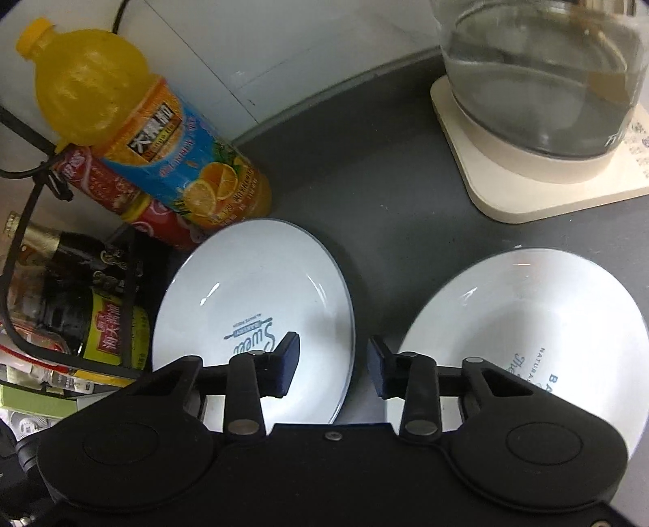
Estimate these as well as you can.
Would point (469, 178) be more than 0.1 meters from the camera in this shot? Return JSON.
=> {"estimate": true}
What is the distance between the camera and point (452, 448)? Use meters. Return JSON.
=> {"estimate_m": 0.047}
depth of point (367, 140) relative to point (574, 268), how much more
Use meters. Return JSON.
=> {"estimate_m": 0.132}
